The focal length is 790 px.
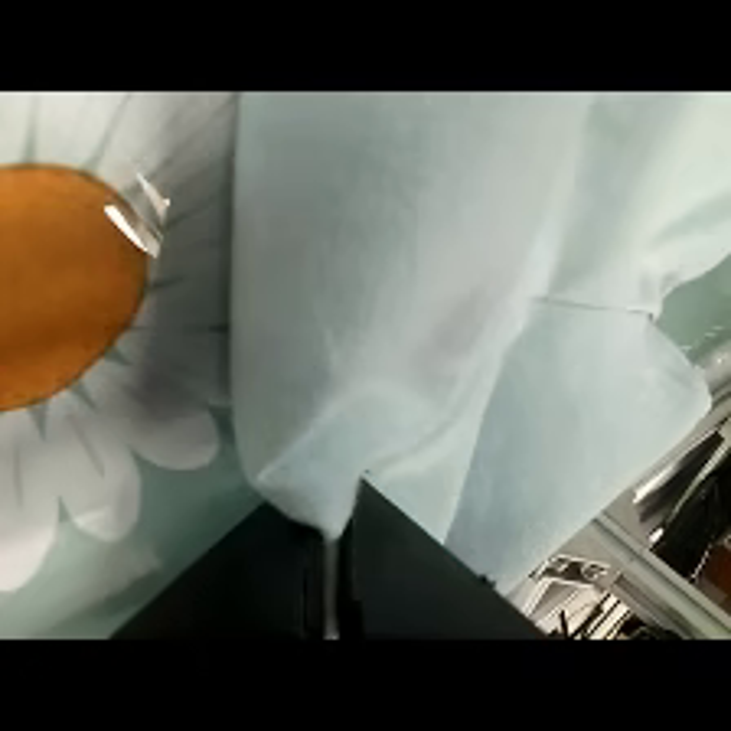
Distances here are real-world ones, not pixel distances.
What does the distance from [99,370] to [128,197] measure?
26mm

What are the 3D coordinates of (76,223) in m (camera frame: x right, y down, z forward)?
(-0.031, -0.018, 0.093)

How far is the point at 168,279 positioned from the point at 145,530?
5.3 cm

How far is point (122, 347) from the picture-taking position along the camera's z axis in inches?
4.28

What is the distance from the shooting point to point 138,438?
0.123 metres

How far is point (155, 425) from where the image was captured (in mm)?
123

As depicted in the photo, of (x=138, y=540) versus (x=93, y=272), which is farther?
(x=138, y=540)

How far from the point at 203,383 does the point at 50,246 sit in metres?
0.038

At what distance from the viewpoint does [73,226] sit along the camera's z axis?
0.304 ft

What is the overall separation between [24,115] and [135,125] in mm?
13

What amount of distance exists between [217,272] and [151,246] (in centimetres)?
1.2

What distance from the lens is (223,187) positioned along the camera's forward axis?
0.104 m

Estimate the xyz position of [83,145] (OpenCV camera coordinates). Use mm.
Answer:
(-29, -26, 88)

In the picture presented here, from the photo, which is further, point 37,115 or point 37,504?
point 37,504

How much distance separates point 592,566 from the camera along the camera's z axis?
0.347m

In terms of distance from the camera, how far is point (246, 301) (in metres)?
0.121

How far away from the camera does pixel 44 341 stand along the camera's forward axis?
0.100 meters

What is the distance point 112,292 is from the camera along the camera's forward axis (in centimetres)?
10.2

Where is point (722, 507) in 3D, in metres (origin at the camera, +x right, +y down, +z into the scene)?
(0.278, 0.094, 0.570)
